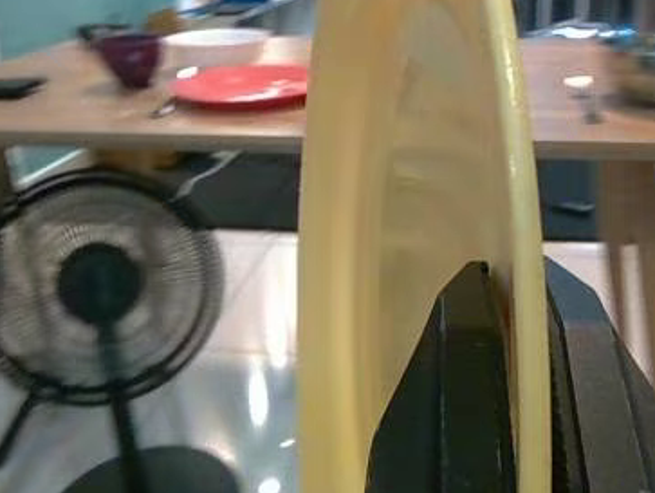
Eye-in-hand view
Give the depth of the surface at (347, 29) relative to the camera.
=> About 17.9 cm from the camera.
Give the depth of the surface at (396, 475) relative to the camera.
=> About 6.9 cm from the camera.
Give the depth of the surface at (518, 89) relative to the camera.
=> About 6.9 cm from the camera.
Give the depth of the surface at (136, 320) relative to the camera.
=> About 106.0 cm from the camera.
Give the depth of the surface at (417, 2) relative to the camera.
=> About 14.7 cm from the camera.
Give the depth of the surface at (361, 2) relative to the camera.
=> About 17.0 cm from the camera.
